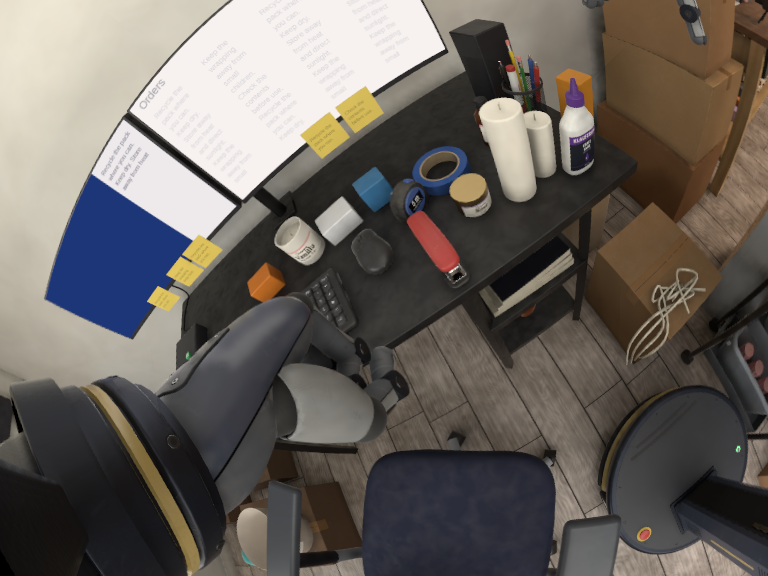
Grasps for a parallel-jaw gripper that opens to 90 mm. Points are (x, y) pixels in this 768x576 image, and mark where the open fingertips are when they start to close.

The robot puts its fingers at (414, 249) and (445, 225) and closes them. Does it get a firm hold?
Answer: Yes

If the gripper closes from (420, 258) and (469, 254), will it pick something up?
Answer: Yes

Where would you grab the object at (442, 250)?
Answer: [[420, 254], [449, 233]]

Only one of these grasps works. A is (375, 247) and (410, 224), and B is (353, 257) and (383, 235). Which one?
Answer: B

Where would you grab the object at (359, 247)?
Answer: [[358, 268], [391, 240]]

